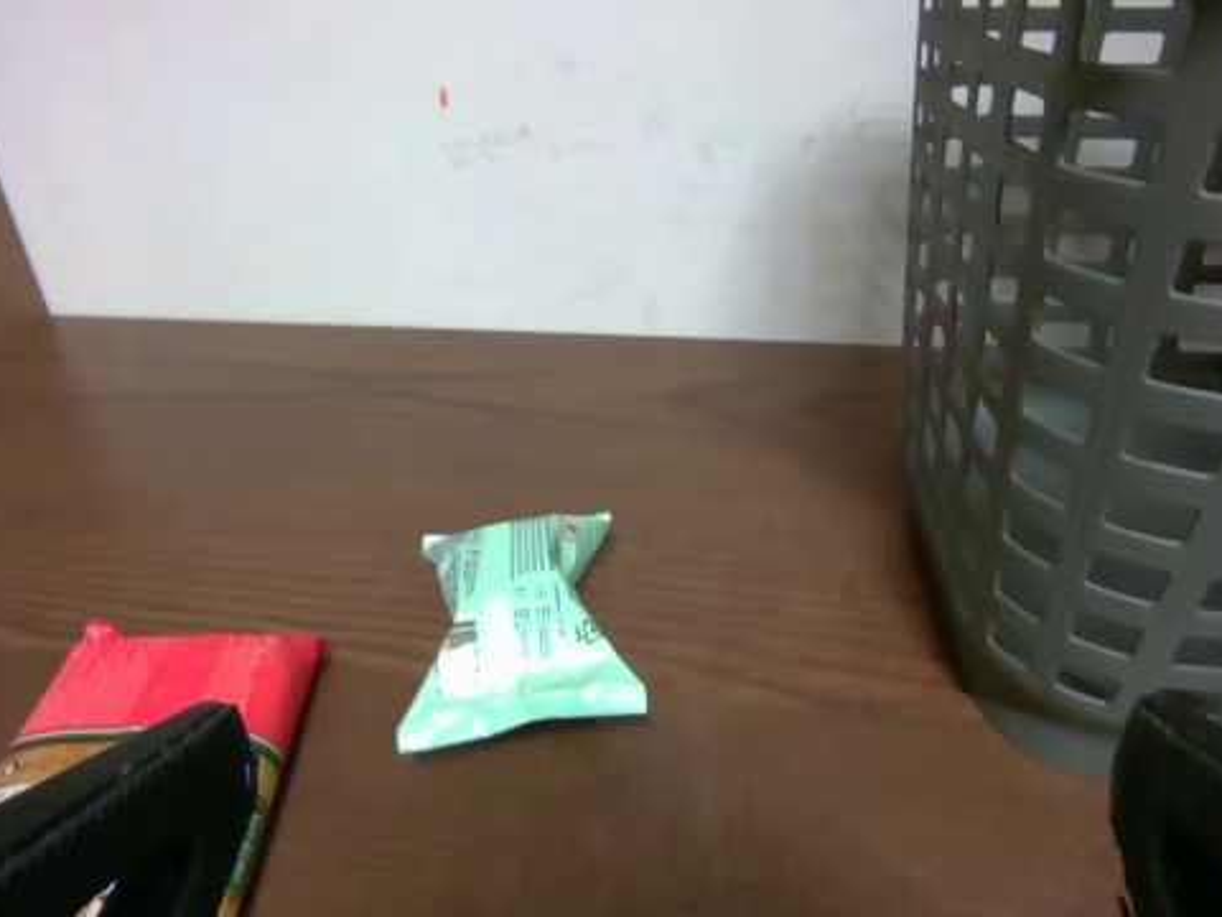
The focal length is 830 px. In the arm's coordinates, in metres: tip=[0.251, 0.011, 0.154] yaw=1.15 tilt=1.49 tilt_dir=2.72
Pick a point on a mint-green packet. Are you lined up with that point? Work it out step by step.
Mint-green packet: pixel (530, 666)
Going straight down, the gripper lands: below the picture
Error right in the picture ≈ -0.039 m
Error up in the picture ≈ 0.153 m
Picture right, in the arm's axes = (cos(yaw), sin(yaw)) = (cos(1.15), sin(1.15)) = (0.408, 0.913)
Picture up, in the arm's axes = (-sin(yaw), cos(yaw)) = (-0.913, 0.408)
Move = error right × picture right + error up × picture up = -0.039 × (0.408, 0.913) + 0.153 × (-0.913, 0.408) = (-0.156, 0.027) m
New position = tip + move = (0.251, 0.011) + (-0.156, 0.027) = (0.095, 0.038) m
Length of the move = √((-0.156)² + 0.027²) = 0.158 m
Lined up (within 0.02 m)? 0.158 ≥ 0.02, so no
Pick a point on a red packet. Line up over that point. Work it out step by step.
Red packet: pixel (131, 678)
Going straight down, the gripper lands: below the picture
Error right in the picture ≈ -0.184 m
Error up in the picture ≈ 0.150 m
Picture right, in the arm's axes = (cos(yaw), sin(yaw)) = (cos(1.15), sin(1.15)) = (0.408, 0.913)
Picture up, in the arm's axes = (-sin(yaw), cos(yaw)) = (-0.913, 0.408)
Move = error right × picture right + error up × picture up = -0.184 × (0.408, 0.913) + 0.150 × (-0.913, 0.408) = (-0.212, -0.107) m
New position = tip + move = (0.251, 0.011) + (-0.212, -0.107) = (0.039, -0.096) m
Length of the move = √((-0.212)² + (-0.107)²) = 0.237 m
Lined up before the move (within 0.02 m)? 0.237 ≥ 0.02, so no
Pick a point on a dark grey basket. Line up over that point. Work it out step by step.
Dark grey basket: pixel (1136, 255)
Going straight down, the gripper lands: below the picture
Error right in the picture ≈ 0.114 m
Error up in the picture ≈ 0.121 m
Picture right, in the arm's axes = (cos(yaw), sin(yaw)) = (cos(1.15), sin(1.15)) = (0.408, 0.913)
Picture up, in the arm's axes = (-sin(yaw), cos(yaw)) = (-0.913, 0.408)
Move = error right × picture right + error up × picture up = 0.114 × (0.408, 0.913) + 0.121 × (-0.913, 0.408) = (-0.064, 0.153) m
New position = tip + move = (0.251, 0.011) + (-0.064, 0.153) = (0.187, 0.164) m
Length of the move = √((-0.064)² + 0.153²) = 0.166 m
Lined up before the move (within 0.02 m)? 0.166 ≥ 0.02, so no
